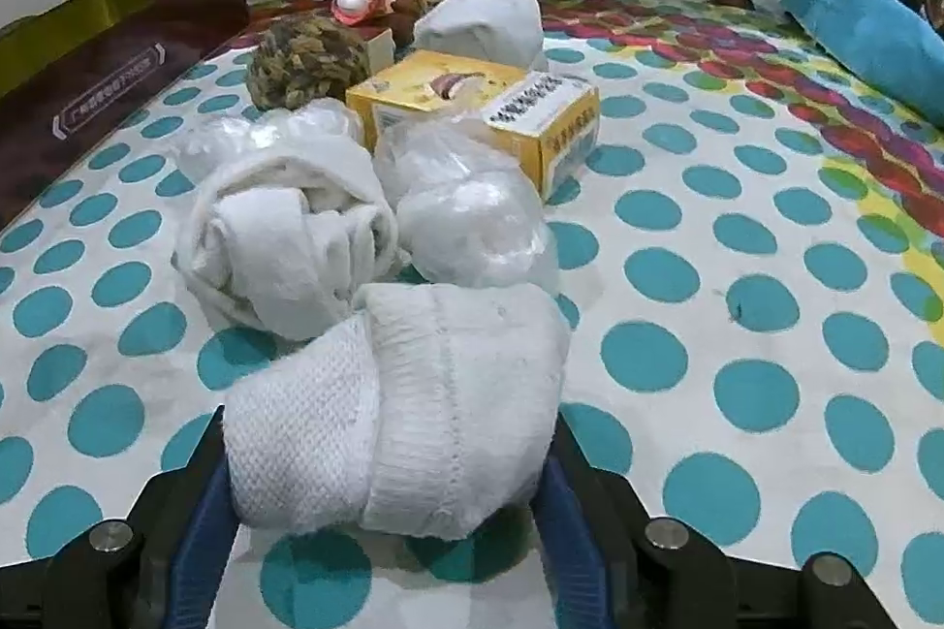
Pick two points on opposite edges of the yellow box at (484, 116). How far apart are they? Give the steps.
Physical size ≈ 9.5 cm
Opposite edges: (363, 81), (592, 147)
Apparent size = √((592 - 363)² + (147 - 81)²) = 238 px
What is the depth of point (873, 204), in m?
0.182
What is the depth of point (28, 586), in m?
0.067
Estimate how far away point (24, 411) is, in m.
0.157
